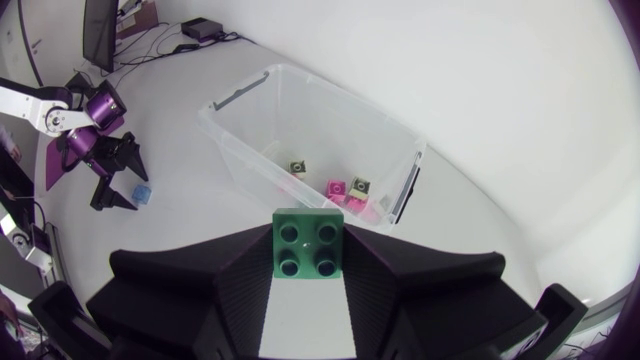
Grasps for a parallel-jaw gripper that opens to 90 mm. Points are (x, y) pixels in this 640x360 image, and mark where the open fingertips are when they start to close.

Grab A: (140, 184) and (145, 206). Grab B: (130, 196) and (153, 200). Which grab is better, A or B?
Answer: B

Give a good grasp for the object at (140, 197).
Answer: [[130, 194], [154, 196]]

